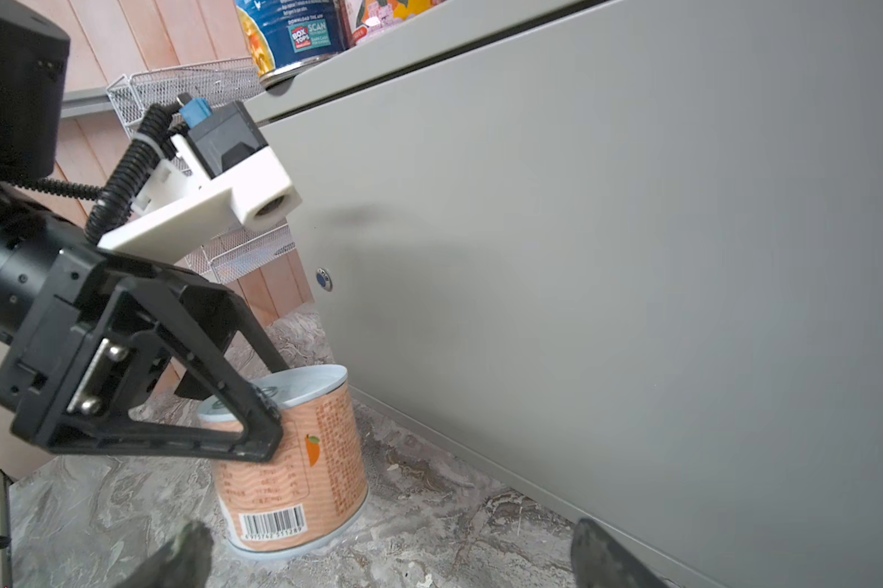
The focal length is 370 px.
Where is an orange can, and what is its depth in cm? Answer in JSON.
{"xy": [294, 499], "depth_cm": 16.0}
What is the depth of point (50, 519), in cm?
46.4
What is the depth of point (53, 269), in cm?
13.4
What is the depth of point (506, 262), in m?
0.241
